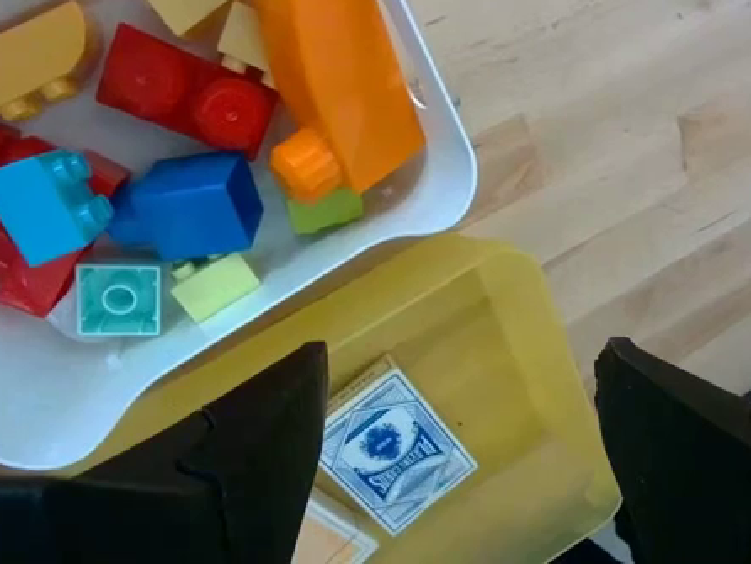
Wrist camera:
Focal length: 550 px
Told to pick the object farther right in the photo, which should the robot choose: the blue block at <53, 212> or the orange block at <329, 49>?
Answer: the orange block
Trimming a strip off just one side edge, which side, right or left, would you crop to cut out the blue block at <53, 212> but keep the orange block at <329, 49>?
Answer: left
